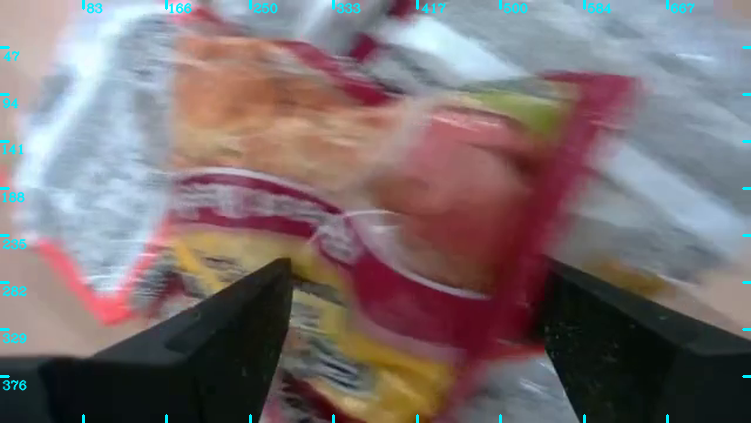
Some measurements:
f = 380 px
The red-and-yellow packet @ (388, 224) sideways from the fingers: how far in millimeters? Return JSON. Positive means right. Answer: {"right_mm": -7}
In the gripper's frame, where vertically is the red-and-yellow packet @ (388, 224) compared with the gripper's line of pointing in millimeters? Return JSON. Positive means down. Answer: {"down_mm": -22}
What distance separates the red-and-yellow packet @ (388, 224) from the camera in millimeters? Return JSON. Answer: {"result_mm": 89}
